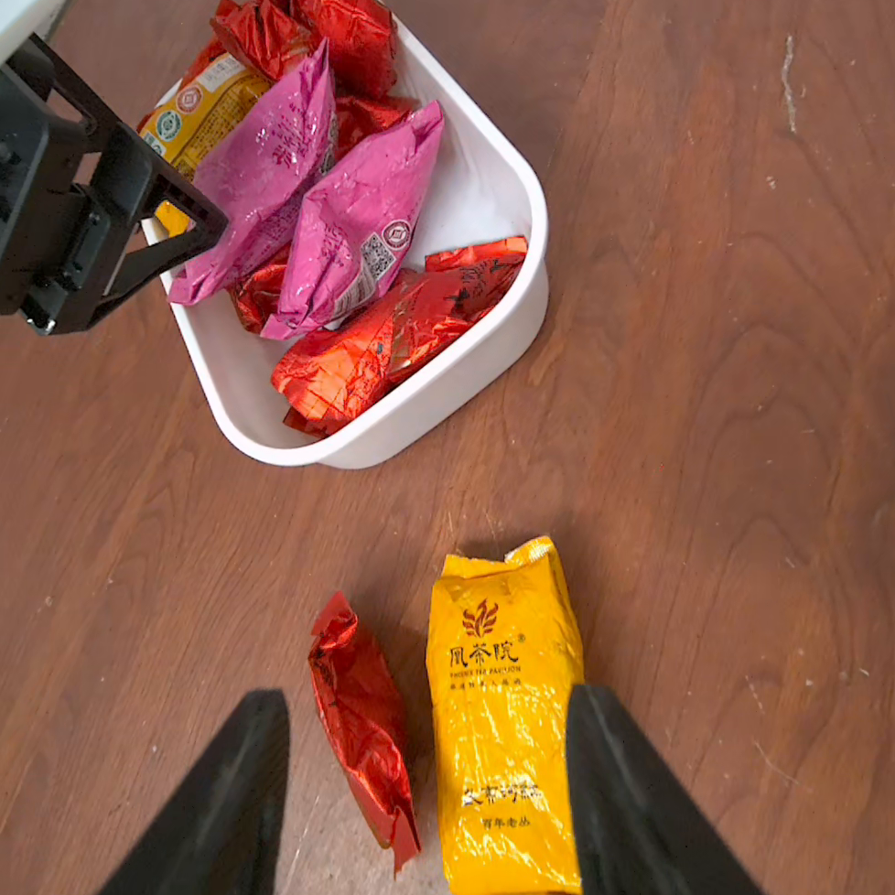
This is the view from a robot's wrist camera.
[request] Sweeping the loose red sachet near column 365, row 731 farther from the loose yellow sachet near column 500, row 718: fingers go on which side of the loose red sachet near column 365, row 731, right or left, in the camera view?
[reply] right
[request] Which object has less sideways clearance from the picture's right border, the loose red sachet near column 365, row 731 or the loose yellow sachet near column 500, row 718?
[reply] the loose yellow sachet
